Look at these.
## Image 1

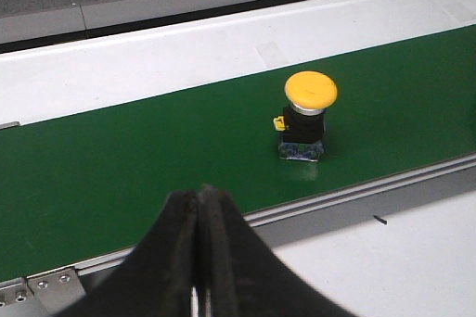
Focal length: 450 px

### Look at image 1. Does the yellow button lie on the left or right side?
right

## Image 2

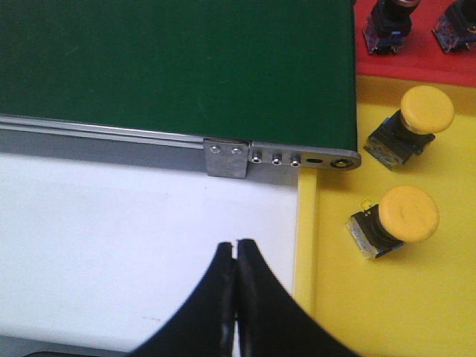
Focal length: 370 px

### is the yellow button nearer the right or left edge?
right

